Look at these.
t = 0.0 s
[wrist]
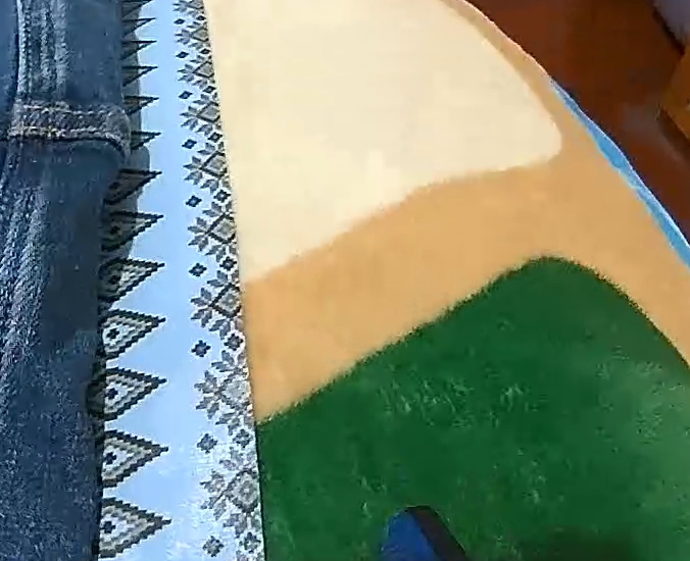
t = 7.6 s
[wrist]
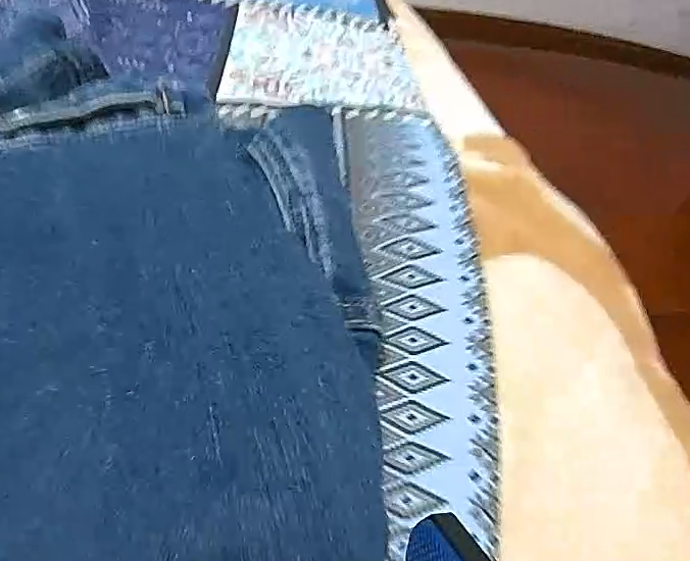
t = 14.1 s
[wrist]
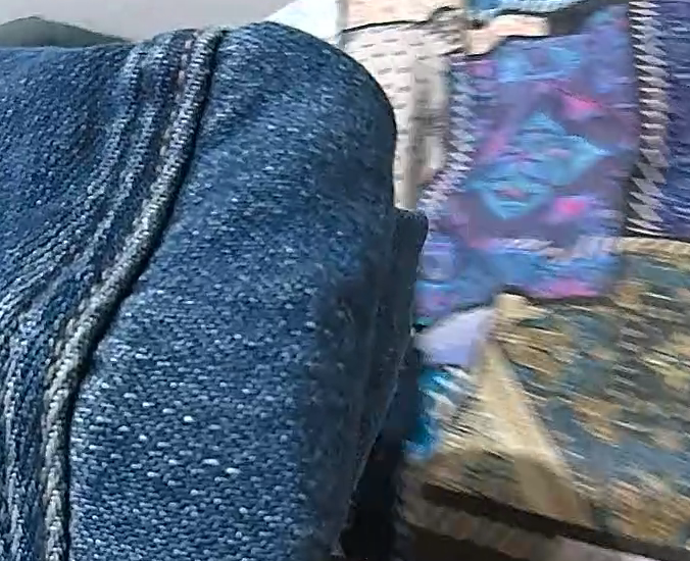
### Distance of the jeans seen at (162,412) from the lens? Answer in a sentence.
The range from the camera to the jeans seen at (162,412) is 0.070 m.

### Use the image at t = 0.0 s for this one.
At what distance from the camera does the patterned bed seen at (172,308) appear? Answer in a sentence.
The camera is separated from the patterned bed seen at (172,308) by 0.129 m.

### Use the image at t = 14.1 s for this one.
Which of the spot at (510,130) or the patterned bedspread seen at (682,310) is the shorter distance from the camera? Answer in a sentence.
Depth-wise, of the spot at (510,130) and the patterned bedspread seen at (682,310), the nearer is the patterned bedspread seen at (682,310).

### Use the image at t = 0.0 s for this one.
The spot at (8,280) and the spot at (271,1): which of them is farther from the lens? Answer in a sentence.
Between the spot at (8,280) and the spot at (271,1), the greater distance from the camera belongs to the spot at (271,1).

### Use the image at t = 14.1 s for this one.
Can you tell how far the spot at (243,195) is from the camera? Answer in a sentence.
The picture puts the spot at (243,195) at a depth of 0.082 m.

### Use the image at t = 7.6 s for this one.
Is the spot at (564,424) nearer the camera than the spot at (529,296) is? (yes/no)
yes

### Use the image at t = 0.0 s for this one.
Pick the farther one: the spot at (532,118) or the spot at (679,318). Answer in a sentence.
Of the spot at (532,118) and the spot at (679,318), the more distant from the viewpoint is the spot at (532,118).

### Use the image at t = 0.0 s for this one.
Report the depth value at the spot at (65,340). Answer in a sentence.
The camera is separated from the spot at (65,340) by 0.117 m.

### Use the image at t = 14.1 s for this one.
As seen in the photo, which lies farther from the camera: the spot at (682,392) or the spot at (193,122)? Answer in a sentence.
Of the pair the spot at (682,392) and the spot at (193,122), the one farther out is the spot at (682,392).

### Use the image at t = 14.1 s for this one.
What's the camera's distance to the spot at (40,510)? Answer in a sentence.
Relative to the camera, the spot at (40,510) sits at a depth of 0.066 m.

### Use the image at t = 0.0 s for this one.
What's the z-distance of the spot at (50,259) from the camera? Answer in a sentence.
Looking through the camera, the spot at (50,259) is about 0.123 m away.

